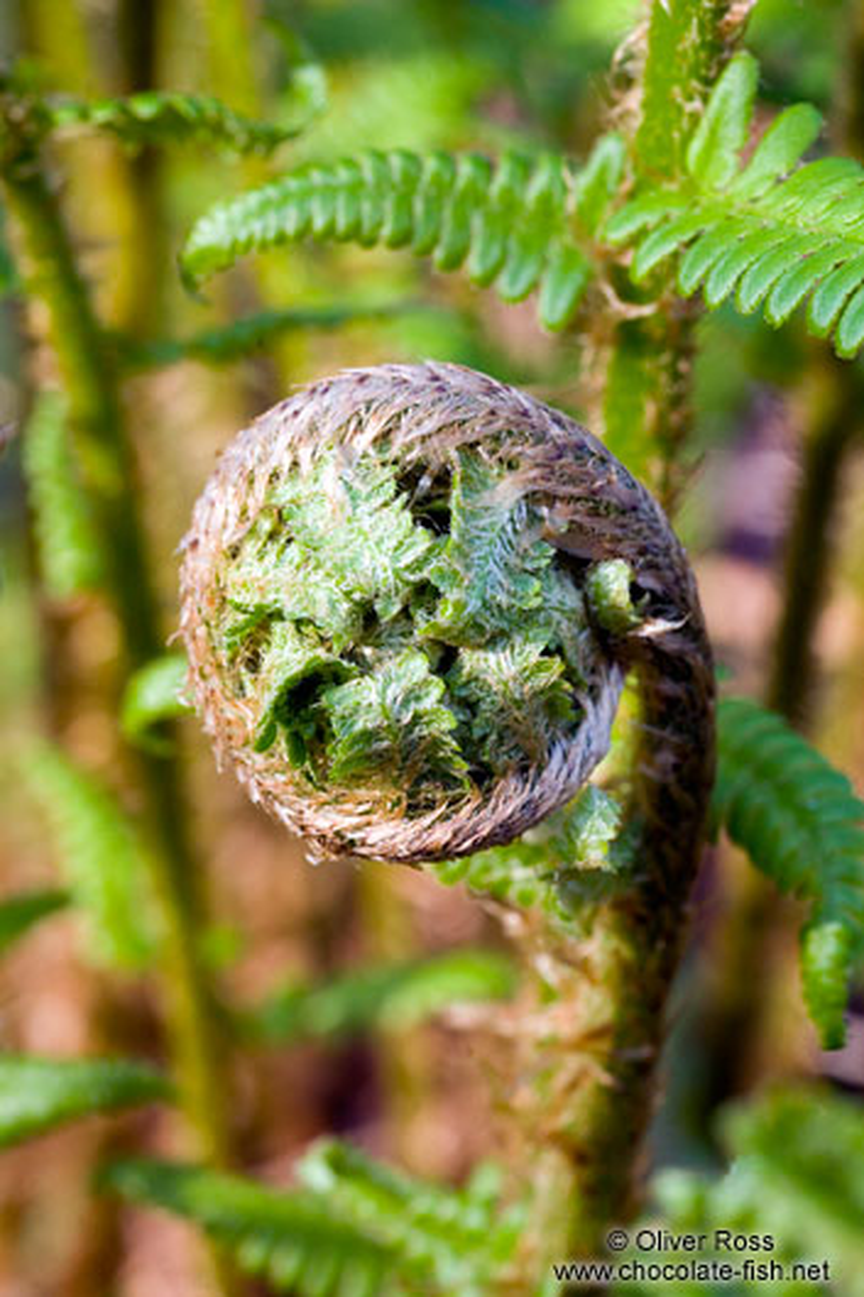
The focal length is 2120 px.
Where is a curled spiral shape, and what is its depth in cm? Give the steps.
Position in the image: (417, 610)
Endpoints: (304, 835), (525, 395)
Size in pixels = sqrt((525 - 304)^2 + (835 - 395)^2) = 492 px
Physical size ≈ 3.5 cm
Depth = focal length * physical size / size in pixels = 2120 * 3.5 / 492 = 15.1 cm
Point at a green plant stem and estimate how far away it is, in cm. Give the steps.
Position in the image: (622, 965)
Endpoints: (559, 1254), (686, 578)
Size in pixels = sqrt((686 - 559)^2 + (1254 - 578)^2) = 688 px
Physical size ≈ 5.8 cm
Depth = focal length * physical size / size in pixels = 2120 * 5.8 / 688 = 17.9 cm
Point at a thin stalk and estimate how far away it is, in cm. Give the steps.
Position in the image: (816, 532)
Endpoints: (786, 718), (840, 360)
Size in pixels = sqrt((840 - 786)^2 + (718 - 360)^2) = 362 px
Physical size ≈ 4.4 cm
Depth = focal length * physical size / size in pixels = 2120 * 4.4 / 362 = 25.8 cm
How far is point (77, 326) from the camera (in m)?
0.21
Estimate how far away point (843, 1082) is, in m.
0.29
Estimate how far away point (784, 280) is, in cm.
15.6
